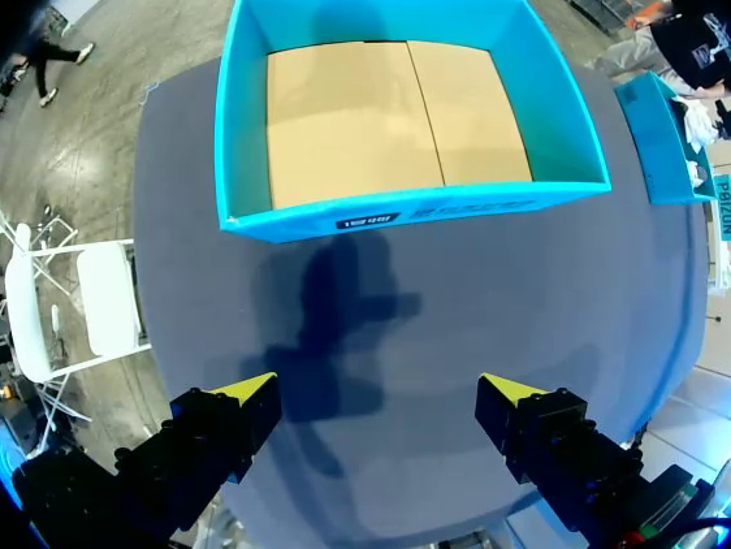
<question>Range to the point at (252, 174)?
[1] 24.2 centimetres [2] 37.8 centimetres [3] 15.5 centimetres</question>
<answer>1</answer>
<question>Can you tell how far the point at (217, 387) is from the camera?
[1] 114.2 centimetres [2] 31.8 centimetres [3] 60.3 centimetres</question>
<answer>2</answer>
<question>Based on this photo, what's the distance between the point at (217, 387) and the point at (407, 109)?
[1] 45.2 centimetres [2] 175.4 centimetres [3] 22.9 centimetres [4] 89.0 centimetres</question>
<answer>1</answer>
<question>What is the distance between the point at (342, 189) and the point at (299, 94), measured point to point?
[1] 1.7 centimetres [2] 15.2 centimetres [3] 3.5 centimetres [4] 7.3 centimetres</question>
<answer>2</answer>
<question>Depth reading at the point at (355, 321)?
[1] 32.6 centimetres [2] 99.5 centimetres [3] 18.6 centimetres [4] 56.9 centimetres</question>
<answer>1</answer>
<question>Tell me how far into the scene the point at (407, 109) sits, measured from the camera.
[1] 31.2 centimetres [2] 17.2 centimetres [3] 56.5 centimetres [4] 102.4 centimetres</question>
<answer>1</answer>
